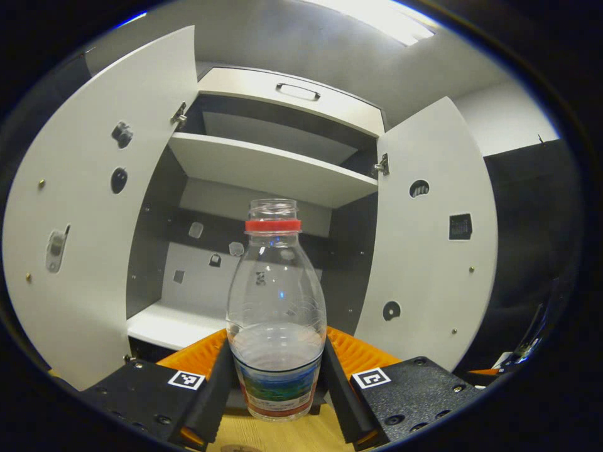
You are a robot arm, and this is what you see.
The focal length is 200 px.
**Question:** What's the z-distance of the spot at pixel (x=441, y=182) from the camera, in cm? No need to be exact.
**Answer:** ~28 cm

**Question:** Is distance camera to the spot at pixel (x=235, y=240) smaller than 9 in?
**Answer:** no

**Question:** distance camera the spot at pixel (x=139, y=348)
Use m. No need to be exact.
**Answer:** ~0.25 m

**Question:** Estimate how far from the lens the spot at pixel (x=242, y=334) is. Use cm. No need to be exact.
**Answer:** ~9 cm

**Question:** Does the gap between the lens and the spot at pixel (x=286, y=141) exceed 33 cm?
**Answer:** yes

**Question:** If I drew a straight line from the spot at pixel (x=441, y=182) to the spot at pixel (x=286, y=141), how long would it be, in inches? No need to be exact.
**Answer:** ~18 in

